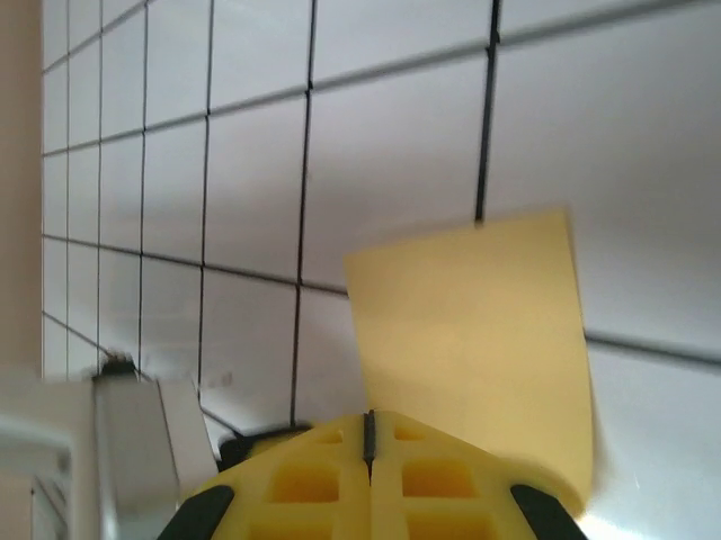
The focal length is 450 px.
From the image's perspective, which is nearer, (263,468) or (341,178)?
(263,468)

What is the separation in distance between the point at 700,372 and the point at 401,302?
0.10 metres

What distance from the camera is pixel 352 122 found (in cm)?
20.7

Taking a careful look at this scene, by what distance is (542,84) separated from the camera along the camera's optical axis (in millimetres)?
149

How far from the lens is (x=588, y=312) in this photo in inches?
5.58

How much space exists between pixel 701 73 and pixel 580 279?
6.5 cm

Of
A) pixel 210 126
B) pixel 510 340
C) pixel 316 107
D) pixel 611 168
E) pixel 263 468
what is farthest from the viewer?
pixel 210 126

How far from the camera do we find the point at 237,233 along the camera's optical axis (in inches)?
10.70

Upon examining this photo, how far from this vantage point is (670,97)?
0.13 metres

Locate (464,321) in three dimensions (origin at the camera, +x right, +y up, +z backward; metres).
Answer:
(0.040, -0.018, -0.171)

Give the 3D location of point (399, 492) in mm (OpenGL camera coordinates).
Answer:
(6, -31, -62)

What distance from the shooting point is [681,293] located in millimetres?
125

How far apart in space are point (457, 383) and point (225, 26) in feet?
0.83

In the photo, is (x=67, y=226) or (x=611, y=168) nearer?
(x=611, y=168)

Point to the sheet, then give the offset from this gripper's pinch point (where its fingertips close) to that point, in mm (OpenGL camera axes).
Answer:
[473,338], offset (41, 10, -76)

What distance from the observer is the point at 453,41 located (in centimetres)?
17.1

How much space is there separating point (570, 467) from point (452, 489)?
0.10 metres

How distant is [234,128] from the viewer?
270mm
